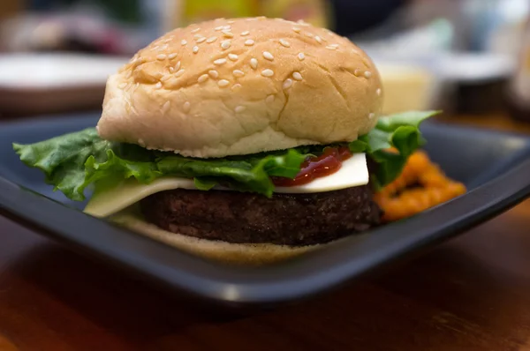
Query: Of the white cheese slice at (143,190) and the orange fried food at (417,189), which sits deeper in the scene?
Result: orange fried food
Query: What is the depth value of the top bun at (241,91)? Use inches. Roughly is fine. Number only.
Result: 12
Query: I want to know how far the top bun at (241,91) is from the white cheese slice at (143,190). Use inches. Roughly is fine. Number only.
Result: 2
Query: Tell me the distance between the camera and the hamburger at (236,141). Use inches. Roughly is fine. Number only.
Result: 12
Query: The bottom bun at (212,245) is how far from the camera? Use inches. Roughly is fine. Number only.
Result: 13
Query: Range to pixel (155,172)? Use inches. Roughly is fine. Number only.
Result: 13
